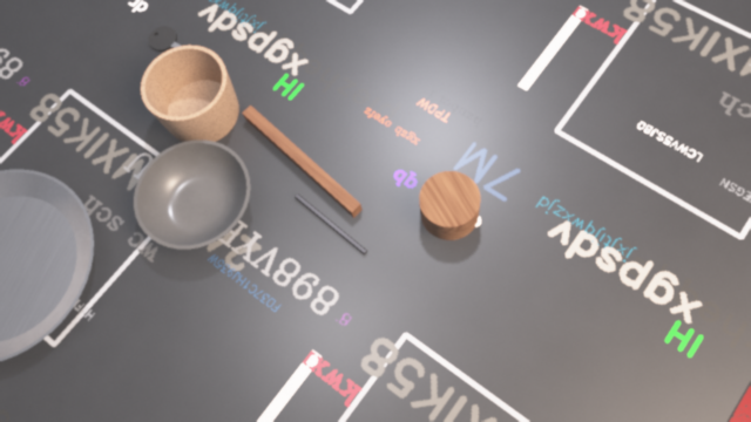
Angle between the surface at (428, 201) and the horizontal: 0 deg
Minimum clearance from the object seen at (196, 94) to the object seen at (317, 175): 7 millimeters
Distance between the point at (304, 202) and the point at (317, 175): 25 millimeters
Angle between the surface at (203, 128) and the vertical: 4 deg
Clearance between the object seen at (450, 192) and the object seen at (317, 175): 48 millimeters
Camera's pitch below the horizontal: 67 deg
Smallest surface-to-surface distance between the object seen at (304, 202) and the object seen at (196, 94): 90 millimeters
